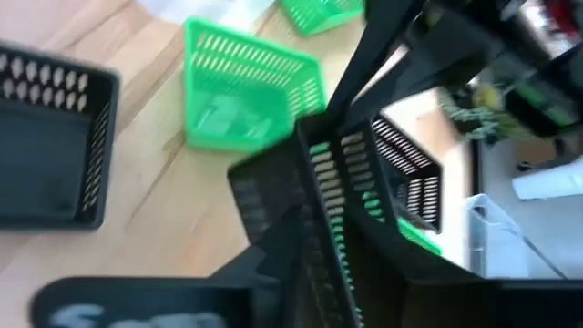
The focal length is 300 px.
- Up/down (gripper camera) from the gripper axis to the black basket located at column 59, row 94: up
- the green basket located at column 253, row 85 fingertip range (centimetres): 26.6
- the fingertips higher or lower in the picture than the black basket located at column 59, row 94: lower
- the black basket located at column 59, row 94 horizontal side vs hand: left
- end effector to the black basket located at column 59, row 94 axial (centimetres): 12.1
